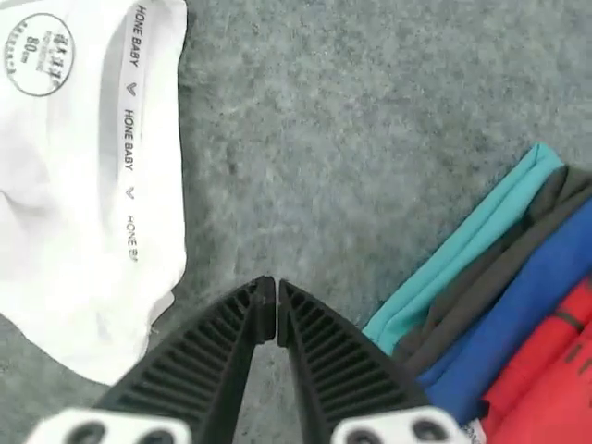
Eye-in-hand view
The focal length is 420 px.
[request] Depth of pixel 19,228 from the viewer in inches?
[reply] 7.4 inches
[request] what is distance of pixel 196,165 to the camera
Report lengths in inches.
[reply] 8.1 inches
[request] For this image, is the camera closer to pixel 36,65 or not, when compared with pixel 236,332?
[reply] nope
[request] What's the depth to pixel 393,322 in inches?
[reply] 8.5 inches
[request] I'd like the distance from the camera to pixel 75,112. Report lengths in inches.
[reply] 7.5 inches
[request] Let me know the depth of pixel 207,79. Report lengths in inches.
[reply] 8.0 inches
